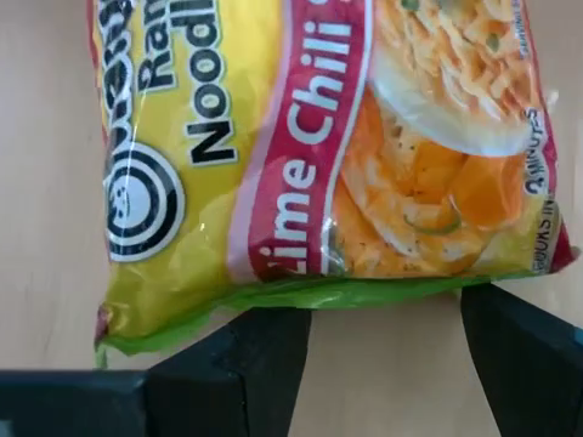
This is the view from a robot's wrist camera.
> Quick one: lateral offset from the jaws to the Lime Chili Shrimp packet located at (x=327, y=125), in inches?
left 0.6 inches
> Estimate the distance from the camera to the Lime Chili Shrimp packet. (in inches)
3.1 inches
